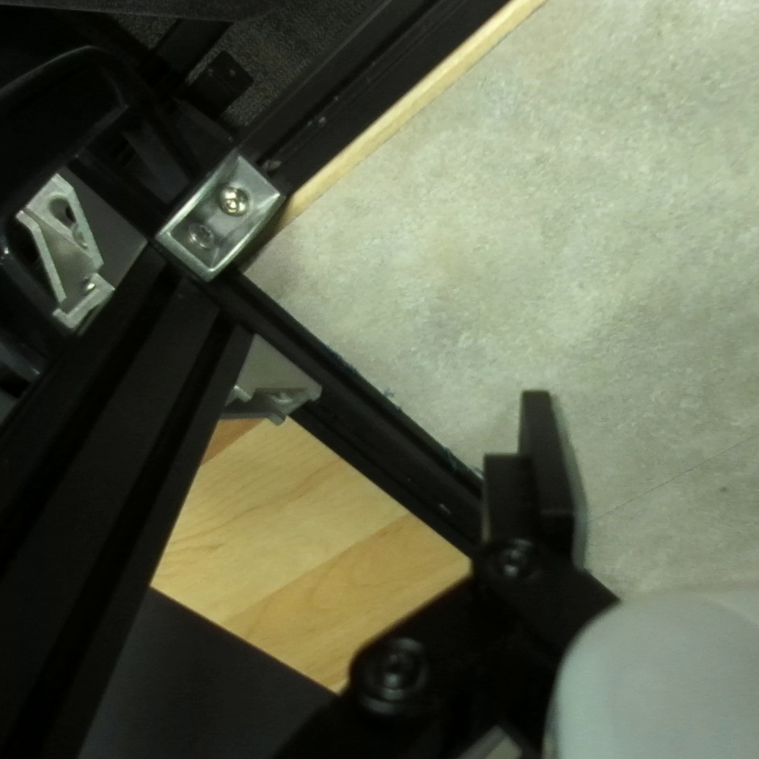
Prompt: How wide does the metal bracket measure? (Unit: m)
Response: 0.020 meters.

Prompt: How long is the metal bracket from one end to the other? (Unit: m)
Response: 0.035 meters.

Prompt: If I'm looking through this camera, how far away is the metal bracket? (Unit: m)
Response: 0.229 meters.

